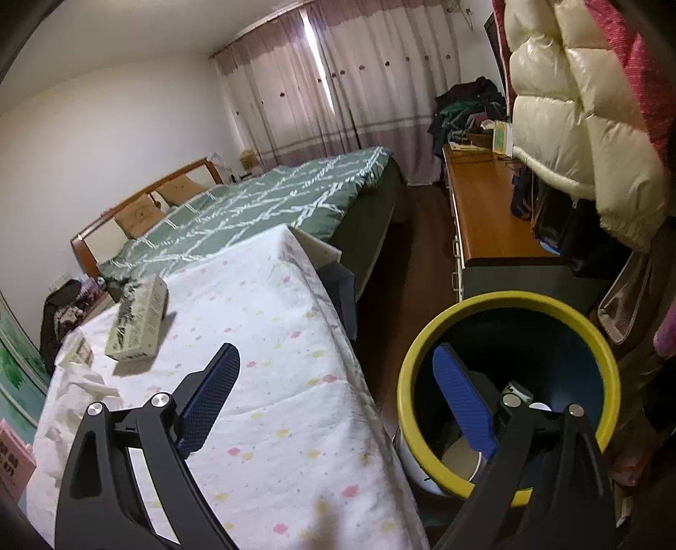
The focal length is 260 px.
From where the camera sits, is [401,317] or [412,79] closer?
[401,317]

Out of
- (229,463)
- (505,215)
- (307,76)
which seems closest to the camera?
(229,463)

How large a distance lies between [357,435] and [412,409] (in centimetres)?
6.8

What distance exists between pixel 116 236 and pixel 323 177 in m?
1.957

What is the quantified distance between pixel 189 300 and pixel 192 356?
13.2 centimetres

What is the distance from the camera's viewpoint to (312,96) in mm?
2495

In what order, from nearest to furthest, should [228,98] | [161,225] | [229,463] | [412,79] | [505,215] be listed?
[229,463] → [505,215] → [161,225] → [412,79] → [228,98]

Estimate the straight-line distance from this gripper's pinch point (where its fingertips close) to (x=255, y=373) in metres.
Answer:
0.117

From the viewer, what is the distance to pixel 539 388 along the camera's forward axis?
0.829 ft

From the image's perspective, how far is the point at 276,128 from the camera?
9.368ft

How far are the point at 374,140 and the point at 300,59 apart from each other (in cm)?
137.1

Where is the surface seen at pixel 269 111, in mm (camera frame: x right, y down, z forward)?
(-845, -2099, 2740)

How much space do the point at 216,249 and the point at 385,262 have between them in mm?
1112

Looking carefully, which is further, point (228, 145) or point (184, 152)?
point (228, 145)

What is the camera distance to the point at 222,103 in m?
2.802

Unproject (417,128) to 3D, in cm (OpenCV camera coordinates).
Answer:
(87.8, -159.4, 235.7)

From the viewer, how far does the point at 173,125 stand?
87.18 inches

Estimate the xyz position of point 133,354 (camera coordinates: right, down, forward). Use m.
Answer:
(-0.262, 0.100, 0.249)

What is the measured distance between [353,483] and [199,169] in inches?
129.37

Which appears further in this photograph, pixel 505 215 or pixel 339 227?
pixel 339 227

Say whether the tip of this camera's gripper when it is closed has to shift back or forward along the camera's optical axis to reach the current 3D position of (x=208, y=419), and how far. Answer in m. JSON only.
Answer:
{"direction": "back", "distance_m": 0.055}

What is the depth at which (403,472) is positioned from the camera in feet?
0.562

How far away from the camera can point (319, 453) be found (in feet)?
0.454

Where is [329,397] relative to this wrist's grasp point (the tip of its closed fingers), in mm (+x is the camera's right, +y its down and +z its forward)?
(-6, 50, 45)

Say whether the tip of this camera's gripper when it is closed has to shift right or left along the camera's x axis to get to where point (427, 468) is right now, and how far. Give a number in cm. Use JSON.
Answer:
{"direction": "right", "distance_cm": 6.6}

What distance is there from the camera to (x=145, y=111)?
182.8 centimetres

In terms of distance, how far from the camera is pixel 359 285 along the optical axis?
1109 millimetres
